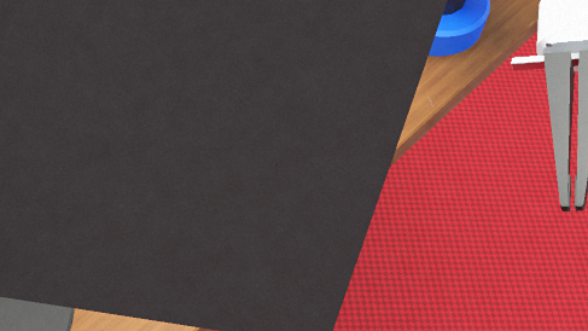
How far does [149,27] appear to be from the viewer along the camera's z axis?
519 mm

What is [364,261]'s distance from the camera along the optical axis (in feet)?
6.43

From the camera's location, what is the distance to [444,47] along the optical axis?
42.91 inches

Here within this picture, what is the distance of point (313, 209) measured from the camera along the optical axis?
618mm

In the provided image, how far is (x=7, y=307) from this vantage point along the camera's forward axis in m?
0.84

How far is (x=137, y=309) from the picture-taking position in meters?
0.71

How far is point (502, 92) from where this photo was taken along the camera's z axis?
2.28 m

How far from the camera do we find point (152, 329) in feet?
2.81

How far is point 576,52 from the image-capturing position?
0.78 m
